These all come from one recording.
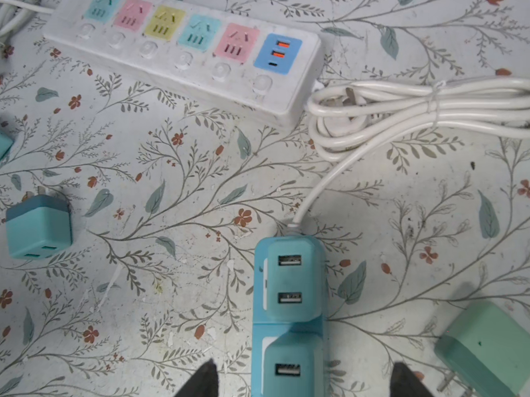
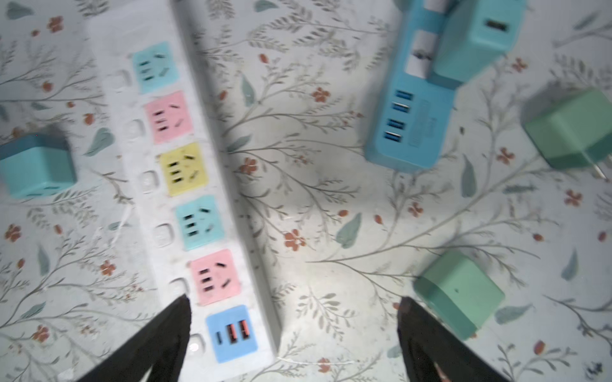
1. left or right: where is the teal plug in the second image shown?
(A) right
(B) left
(A)
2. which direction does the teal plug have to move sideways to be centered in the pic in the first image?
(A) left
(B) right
(B)
